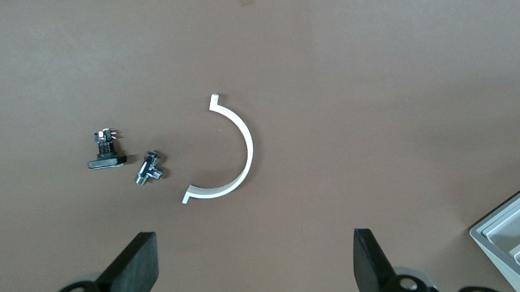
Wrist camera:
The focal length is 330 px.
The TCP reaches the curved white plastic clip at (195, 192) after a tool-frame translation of 13 cm to the left, 11 cm down and 40 cm forward.
